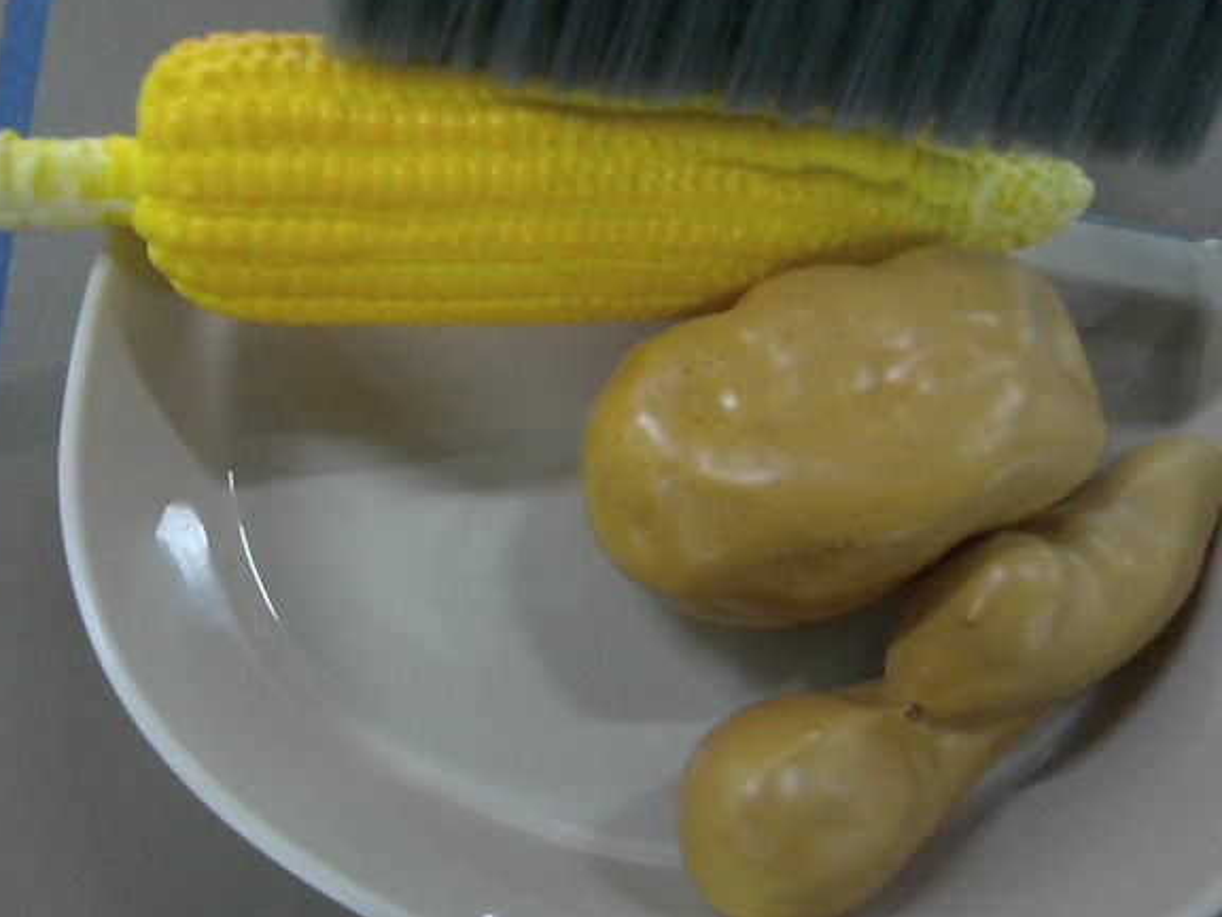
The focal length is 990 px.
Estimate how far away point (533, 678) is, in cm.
20.4
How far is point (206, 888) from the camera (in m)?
0.197
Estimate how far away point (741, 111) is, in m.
0.165
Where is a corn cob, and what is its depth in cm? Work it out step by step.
Position in the image: (300, 183)
Endpoints: (519, 90), (519, 321)
Span in the image = 321 - 90 = 231 px
Actual span ~ 4.1 cm
Distance from the camera = focal length * actual span / span in the image = 990 * 4.1 / 231 = 17.6 cm
